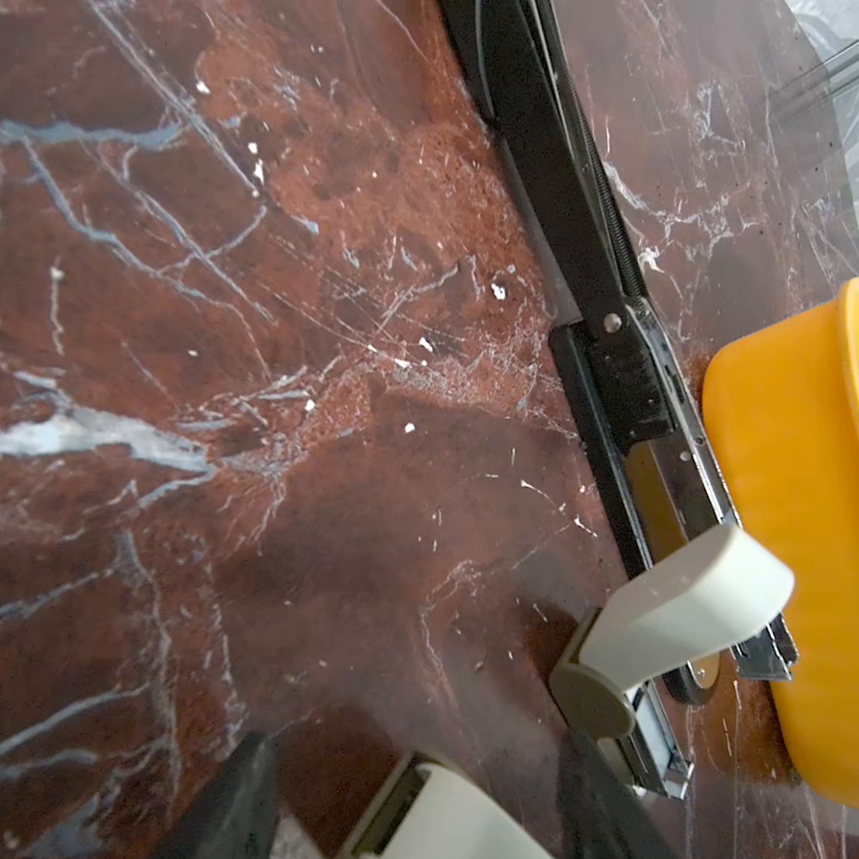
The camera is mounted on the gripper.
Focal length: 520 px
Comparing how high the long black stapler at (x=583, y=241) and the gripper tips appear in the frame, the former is higher.
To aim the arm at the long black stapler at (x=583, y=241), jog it 6.0 cm right and 7.1 cm up.
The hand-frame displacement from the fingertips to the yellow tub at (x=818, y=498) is 17.3 cm right, 2.5 cm down and 12.8 cm forward.
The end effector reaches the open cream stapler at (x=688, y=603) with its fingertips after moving 6.2 cm right, 0.9 cm up and 2.9 cm forward.
